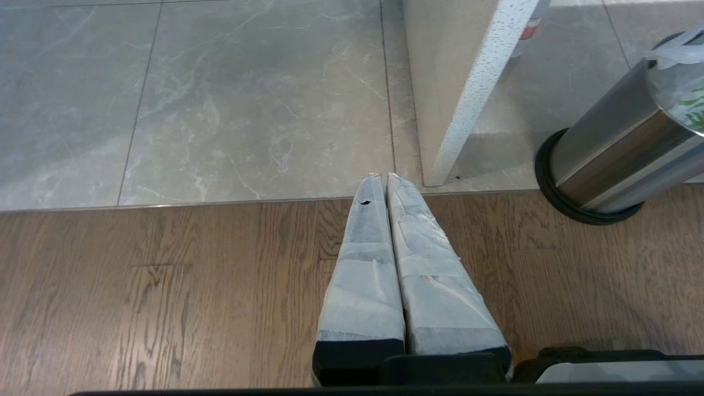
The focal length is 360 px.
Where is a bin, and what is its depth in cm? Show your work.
Pixel: (610, 148)
Endpoints: (608, 91), (685, 180)
Apparent size = sqrt((685 - 608)^2 + (180 - 91)^2) = 118 px
True size ≈ 19.1 cm
Depth = focal length * true size / apparent size = 360 * 19.1 / 118 = 58.3 cm
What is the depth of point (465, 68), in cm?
47.8
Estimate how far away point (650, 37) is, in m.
0.945
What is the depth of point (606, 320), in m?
0.702
